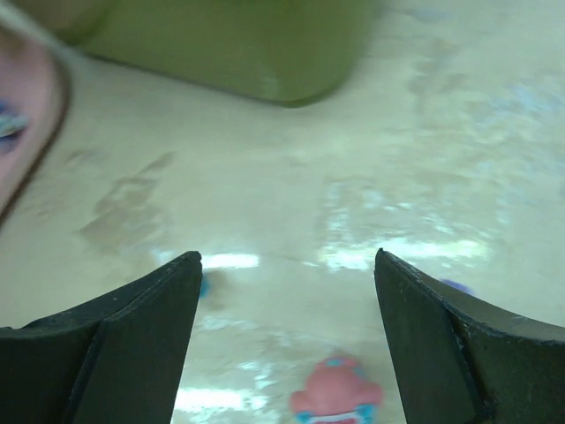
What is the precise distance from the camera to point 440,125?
282 millimetres

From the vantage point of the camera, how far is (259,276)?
28.3 cm

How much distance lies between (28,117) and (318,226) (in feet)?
0.99

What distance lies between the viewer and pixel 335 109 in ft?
1.00

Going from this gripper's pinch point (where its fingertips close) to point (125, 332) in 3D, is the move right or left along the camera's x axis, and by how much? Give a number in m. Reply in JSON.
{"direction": "left", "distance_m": 0.038}

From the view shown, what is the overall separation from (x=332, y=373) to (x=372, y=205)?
0.425 ft

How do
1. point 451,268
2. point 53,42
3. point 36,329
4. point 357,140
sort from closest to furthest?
point 36,329 < point 451,268 < point 357,140 < point 53,42

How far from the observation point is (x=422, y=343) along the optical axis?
95 millimetres

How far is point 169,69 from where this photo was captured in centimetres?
30.9

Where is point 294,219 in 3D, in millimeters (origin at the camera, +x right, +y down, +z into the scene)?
(4, 2, 289)

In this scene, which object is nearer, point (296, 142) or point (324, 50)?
point (324, 50)

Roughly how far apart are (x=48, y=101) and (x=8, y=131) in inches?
1.88

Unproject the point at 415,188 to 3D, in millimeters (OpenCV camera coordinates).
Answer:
(99, -23, 274)

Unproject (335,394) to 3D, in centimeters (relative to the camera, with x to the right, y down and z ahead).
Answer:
(2.7, 10.6, 20.7)

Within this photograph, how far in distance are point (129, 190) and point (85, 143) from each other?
79mm

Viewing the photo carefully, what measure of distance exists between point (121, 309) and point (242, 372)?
0.685ft

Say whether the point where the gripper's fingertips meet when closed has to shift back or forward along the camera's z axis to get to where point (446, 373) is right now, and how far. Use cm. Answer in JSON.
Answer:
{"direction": "back", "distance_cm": 6.9}

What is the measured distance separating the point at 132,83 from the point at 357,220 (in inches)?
10.64

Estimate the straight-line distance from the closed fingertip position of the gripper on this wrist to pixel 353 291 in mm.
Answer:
133

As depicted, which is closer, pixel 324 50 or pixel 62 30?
pixel 324 50

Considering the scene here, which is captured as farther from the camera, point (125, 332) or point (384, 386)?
point (384, 386)

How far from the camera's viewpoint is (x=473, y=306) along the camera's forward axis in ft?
0.28

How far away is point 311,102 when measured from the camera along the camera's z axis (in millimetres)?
303

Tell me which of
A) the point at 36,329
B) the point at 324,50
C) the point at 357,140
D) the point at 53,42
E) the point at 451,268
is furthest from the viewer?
the point at 53,42

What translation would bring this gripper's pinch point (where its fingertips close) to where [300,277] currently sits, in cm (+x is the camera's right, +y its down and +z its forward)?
(1.0, 3.0, 12.7)

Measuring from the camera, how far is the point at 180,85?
344 mm

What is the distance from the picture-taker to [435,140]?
0.918 ft
